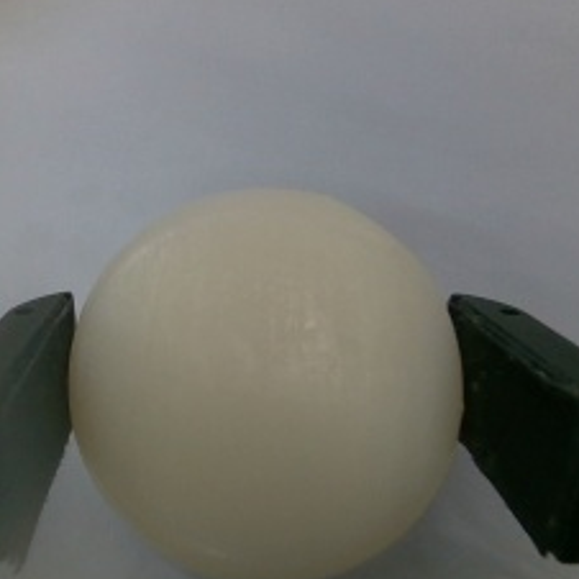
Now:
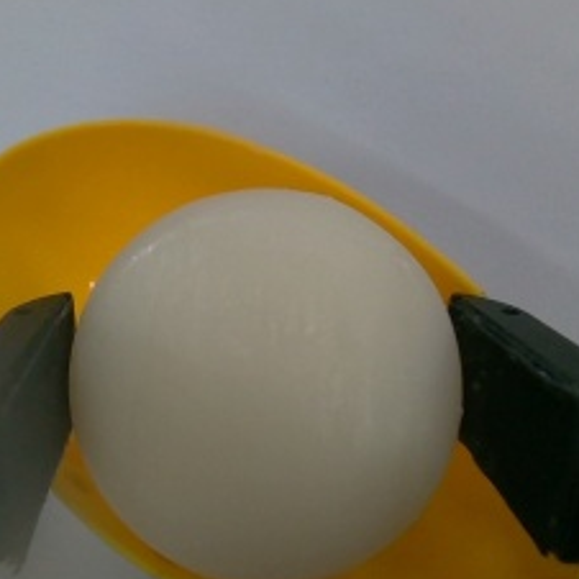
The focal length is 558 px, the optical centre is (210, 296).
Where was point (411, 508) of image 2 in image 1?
on the gripper
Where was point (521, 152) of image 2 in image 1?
out of view
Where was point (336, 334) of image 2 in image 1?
moved
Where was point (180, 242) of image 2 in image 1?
moved
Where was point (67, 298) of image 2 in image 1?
on the gripper
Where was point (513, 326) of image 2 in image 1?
on the gripper
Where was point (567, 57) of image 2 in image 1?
out of view
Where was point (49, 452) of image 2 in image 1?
on the gripper
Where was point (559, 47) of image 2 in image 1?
out of view
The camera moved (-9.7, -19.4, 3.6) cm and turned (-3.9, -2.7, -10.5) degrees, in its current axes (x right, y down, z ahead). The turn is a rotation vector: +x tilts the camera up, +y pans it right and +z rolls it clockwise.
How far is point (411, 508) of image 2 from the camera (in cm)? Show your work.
Match in image 1: it moves with the camera, so can't triangulate
Estimated depth ≈ 7.8 cm
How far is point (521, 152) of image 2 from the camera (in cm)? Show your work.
Match in image 1: out of view, so can't triangulate
Estimated depth ≈ 16.0 cm
